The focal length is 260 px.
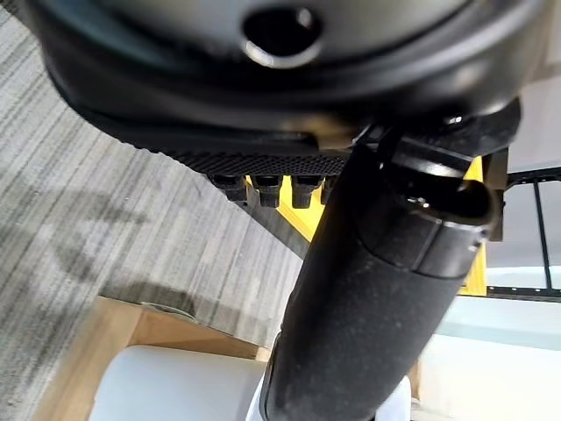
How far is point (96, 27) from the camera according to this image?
0.042 metres

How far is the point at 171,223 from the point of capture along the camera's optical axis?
23.33 inches

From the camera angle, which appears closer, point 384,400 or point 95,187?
point 384,400

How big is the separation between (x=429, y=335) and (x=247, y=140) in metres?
0.068

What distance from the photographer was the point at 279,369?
9.0 centimetres

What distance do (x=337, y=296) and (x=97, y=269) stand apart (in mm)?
548

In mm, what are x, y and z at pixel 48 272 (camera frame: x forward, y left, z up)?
(422, 388, -82)

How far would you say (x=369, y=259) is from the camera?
0.062m

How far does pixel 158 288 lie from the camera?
56.2 centimetres

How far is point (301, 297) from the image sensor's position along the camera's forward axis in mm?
79

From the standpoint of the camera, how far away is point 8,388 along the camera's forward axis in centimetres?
37.0

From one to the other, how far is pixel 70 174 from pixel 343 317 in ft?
1.828

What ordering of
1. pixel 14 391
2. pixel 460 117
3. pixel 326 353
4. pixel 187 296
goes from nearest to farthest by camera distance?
pixel 460 117, pixel 326 353, pixel 14 391, pixel 187 296

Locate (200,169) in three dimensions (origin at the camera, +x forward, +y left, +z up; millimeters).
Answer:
(89, 31, 17)

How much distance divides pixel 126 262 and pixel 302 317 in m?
0.545

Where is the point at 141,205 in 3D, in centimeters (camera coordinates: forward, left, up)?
(54.2, 30.7, 3.1)

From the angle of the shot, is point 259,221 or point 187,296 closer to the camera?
point 187,296

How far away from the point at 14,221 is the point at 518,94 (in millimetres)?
575

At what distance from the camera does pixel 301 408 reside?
0.087 m

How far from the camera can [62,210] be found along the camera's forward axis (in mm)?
442

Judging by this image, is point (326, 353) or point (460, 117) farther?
point (326, 353)

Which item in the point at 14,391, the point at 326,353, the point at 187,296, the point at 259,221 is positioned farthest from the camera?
the point at 259,221

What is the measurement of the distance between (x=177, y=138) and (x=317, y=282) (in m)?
0.051
